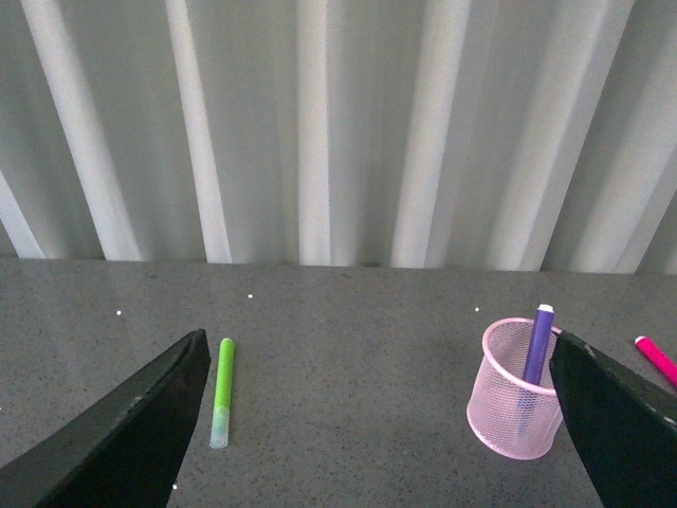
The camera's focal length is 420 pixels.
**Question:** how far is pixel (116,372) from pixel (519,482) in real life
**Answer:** Around 416 mm.

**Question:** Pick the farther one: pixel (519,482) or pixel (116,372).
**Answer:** Pixel (116,372).

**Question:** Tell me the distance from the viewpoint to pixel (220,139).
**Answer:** Around 542 mm.

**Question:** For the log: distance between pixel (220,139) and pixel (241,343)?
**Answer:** Around 260 mm.

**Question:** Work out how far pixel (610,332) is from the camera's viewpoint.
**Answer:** Around 548 mm.

